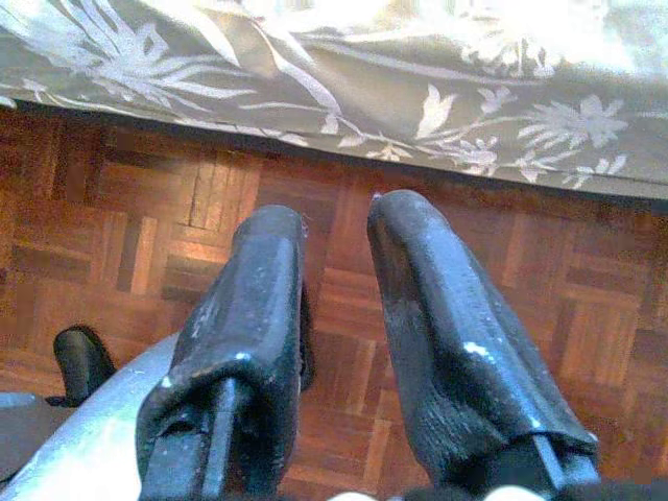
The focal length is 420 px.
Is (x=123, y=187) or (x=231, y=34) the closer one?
(x=231, y=34)

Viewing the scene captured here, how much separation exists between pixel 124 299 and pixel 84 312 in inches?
2.91

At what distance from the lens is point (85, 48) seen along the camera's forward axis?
0.34 metres

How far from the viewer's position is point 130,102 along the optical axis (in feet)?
1.44

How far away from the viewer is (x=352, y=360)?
70.8 cm

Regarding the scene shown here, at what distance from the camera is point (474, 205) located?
685mm

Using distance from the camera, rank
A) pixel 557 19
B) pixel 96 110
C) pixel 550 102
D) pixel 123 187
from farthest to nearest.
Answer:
pixel 123 187 > pixel 96 110 > pixel 550 102 > pixel 557 19

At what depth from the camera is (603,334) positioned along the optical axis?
70.3 centimetres

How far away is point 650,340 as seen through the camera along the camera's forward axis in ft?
2.30

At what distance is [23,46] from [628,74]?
1.540 feet

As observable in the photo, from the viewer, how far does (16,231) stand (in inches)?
27.38

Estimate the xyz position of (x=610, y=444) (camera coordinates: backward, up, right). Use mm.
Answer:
(-710, -338, 474)

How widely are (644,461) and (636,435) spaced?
4.7cm

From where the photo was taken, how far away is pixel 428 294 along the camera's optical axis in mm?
63

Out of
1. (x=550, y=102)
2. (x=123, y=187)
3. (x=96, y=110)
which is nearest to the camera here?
(x=550, y=102)

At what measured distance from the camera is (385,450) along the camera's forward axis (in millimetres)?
717

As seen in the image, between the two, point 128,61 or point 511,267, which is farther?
point 511,267

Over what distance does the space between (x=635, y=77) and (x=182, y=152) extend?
1.972 feet

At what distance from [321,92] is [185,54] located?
0.11m

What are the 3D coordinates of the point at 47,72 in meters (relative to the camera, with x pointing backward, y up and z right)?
(-0.393, 0.164, -0.268)

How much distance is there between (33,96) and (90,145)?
0.23 m

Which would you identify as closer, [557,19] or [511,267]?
[557,19]

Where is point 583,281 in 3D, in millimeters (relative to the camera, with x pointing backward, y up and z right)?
(-697, -59, 422)
